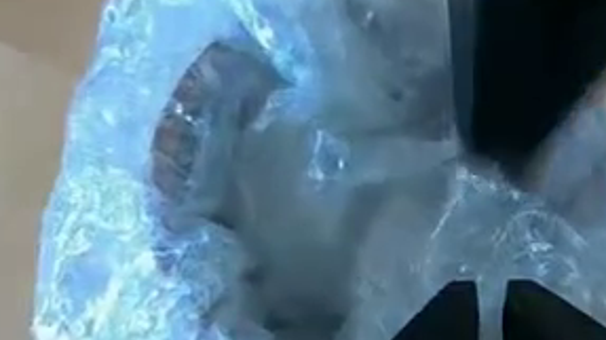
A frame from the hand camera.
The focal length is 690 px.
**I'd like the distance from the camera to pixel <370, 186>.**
About 13.5cm from the camera.

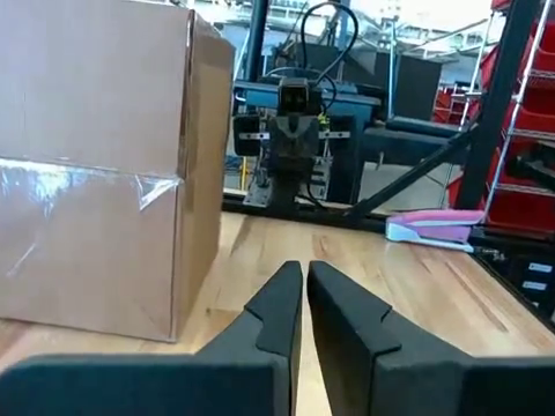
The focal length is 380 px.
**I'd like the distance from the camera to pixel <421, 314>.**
About 46.3cm from the camera.

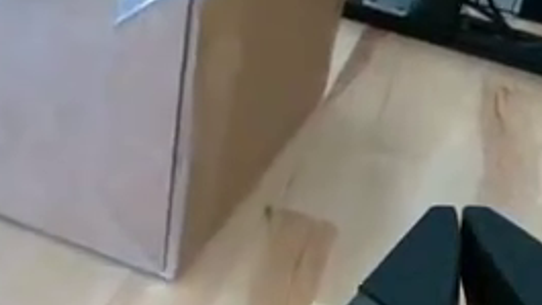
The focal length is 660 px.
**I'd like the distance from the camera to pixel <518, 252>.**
About 8.2cm from the camera.

